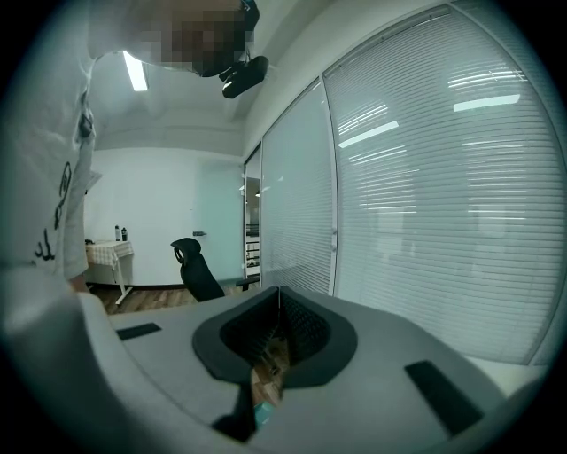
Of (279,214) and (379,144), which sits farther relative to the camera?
(279,214)

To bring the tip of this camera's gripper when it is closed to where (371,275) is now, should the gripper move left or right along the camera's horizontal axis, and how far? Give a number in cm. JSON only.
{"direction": "right", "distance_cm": 41.8}

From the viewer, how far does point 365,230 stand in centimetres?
57.1

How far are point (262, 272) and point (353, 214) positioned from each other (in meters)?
1.315

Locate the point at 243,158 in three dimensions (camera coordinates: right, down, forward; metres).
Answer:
(-0.762, -1.227, 2.324)

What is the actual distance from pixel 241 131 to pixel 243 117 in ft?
1.185

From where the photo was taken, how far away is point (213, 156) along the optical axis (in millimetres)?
2115

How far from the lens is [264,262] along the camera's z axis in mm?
1529

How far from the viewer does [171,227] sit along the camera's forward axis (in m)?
1.828

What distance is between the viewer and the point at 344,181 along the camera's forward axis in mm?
660

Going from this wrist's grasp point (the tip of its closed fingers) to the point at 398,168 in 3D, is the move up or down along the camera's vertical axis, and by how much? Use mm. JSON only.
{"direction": "up", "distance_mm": 277}

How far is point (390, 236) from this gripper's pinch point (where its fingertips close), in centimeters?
58.3

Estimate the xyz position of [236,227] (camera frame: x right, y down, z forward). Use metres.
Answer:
(-0.856, 0.077, 2.333)

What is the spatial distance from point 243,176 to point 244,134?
0.867 meters

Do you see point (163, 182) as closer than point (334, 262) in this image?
No

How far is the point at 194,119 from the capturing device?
6.184 ft

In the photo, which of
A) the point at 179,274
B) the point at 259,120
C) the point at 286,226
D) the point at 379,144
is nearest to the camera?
the point at 379,144

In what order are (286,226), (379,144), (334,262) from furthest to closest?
(286,226)
(334,262)
(379,144)

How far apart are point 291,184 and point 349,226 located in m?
0.609

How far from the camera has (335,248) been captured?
0.708 metres

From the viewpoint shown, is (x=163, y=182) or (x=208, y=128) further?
(x=208, y=128)

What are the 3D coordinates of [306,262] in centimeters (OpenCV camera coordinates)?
(16.6, 28.2, 91.8)

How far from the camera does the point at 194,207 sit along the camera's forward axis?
6.540 ft

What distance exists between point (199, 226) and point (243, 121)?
226.3 cm

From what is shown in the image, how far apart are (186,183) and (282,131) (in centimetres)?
179.9

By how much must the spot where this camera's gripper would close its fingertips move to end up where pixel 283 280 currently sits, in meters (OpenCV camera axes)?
(0.011, 0.479, 1.072)

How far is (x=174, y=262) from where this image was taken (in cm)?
185.3
